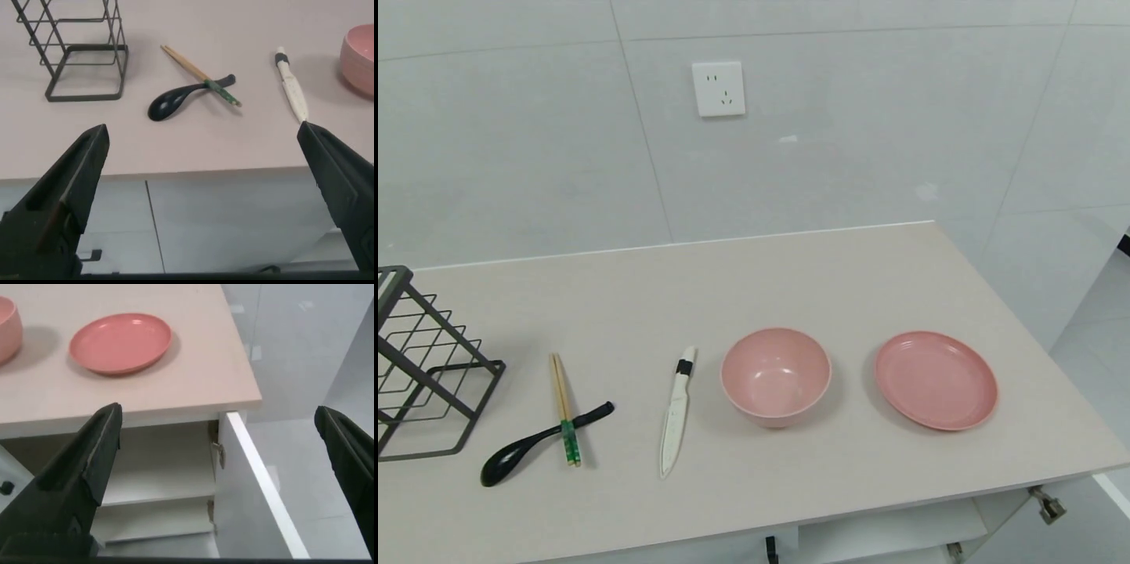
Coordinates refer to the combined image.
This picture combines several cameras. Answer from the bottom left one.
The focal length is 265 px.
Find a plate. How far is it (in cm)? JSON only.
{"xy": [120, 341], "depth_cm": 47.5}
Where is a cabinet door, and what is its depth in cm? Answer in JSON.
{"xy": [254, 485], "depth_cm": 34.5}
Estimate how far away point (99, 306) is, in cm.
56.2
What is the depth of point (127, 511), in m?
0.94
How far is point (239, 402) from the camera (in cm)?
38.6
